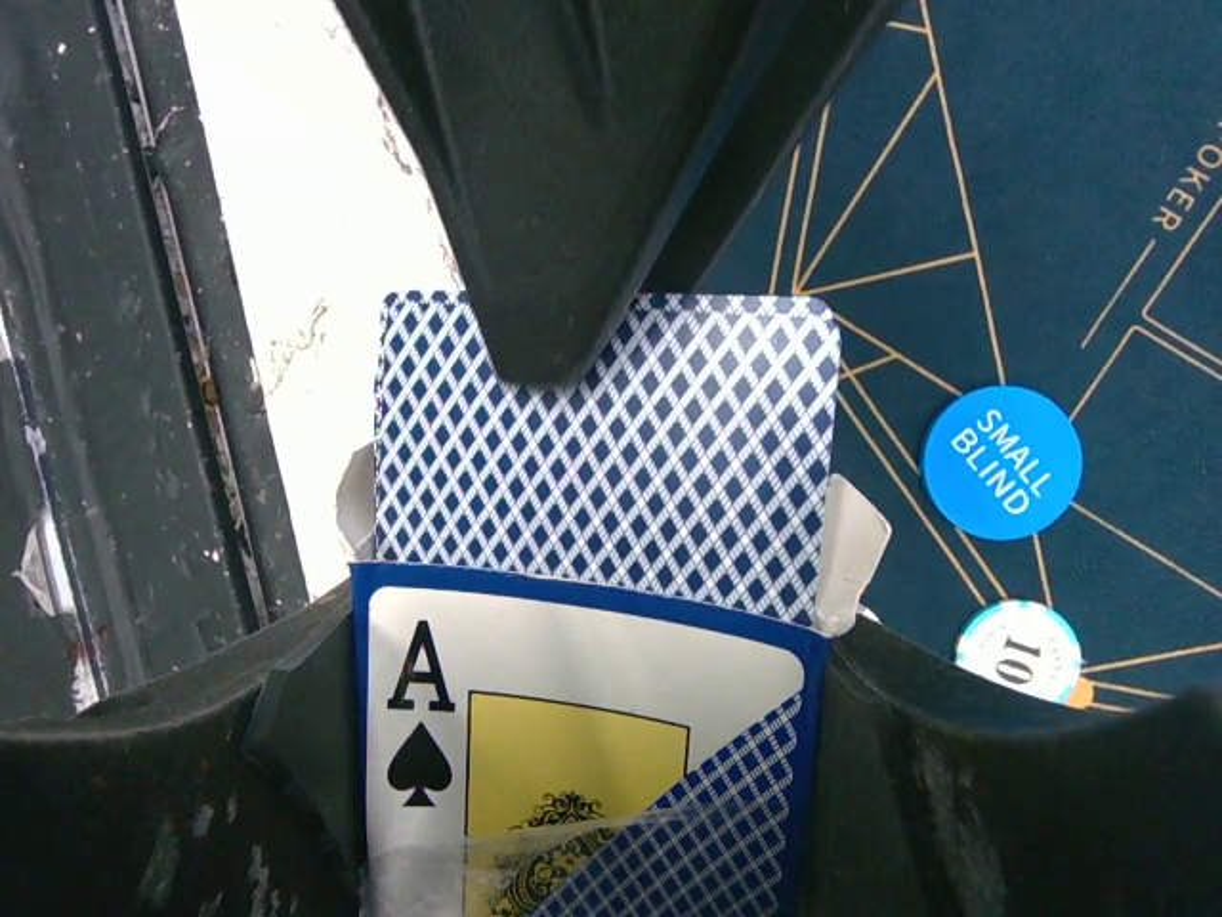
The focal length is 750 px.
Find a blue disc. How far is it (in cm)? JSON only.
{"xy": [1003, 449], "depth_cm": 24.2}
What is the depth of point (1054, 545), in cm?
24.6
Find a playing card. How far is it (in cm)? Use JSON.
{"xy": [669, 476], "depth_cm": 9.4}
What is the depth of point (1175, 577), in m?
0.244
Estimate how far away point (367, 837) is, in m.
0.107
